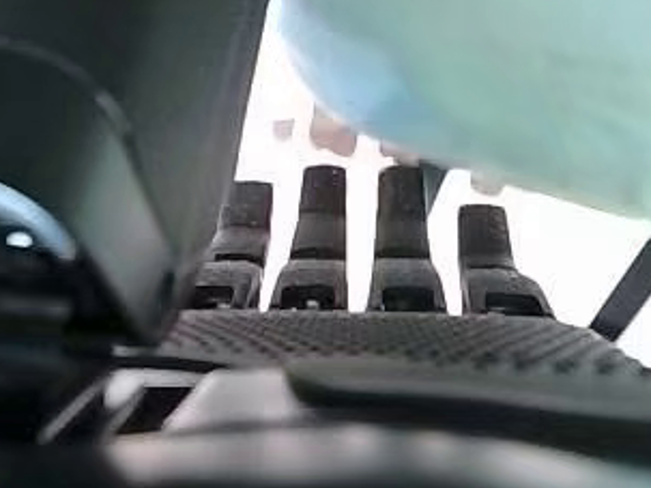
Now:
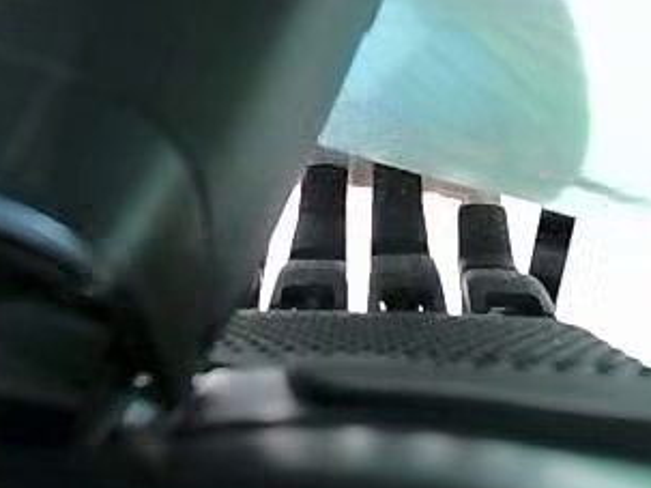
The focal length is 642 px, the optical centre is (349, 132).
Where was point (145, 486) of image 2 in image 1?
on the gripper
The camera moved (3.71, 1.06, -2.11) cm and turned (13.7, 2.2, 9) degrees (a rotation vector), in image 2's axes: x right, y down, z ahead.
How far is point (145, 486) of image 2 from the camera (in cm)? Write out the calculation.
In image 1: it moves with the camera, so can't triangulate
Depth ~ 4.6 cm
